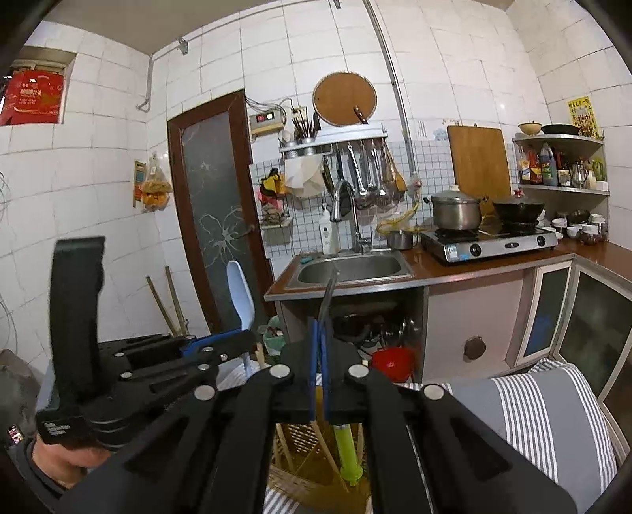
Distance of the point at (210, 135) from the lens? 52.5 inches
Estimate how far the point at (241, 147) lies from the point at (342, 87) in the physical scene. 27.5 inches
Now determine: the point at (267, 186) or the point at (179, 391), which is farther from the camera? the point at (267, 186)
